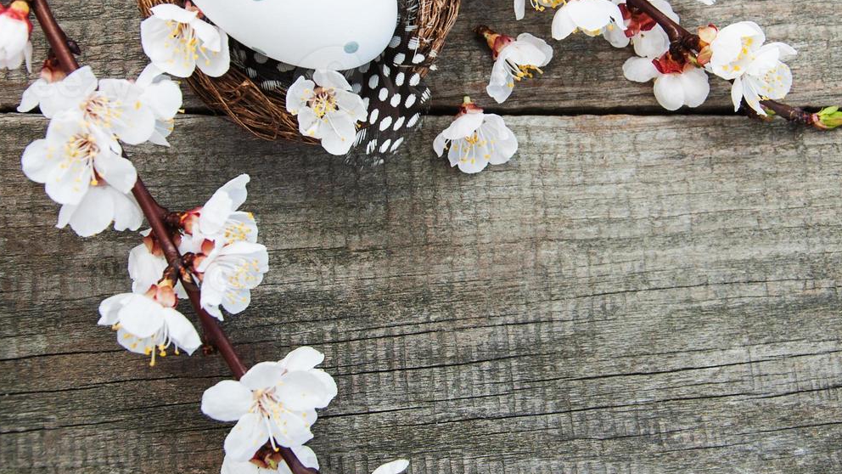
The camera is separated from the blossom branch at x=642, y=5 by 28.1 cm.
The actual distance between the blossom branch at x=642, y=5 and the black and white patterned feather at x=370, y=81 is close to 7.1 cm.
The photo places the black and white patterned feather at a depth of 26.7 cm.
